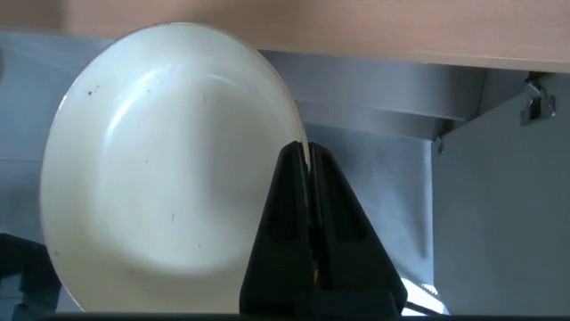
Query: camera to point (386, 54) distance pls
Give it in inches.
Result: 8.4 inches.
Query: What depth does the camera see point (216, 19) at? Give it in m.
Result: 0.254 metres.
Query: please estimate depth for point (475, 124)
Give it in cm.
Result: 46.5 centimetres.
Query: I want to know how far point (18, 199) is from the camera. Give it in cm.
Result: 57.1 centimetres.
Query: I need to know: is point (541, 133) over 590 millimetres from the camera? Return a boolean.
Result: False
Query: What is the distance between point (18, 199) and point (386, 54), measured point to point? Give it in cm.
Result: 71.7 centimetres.
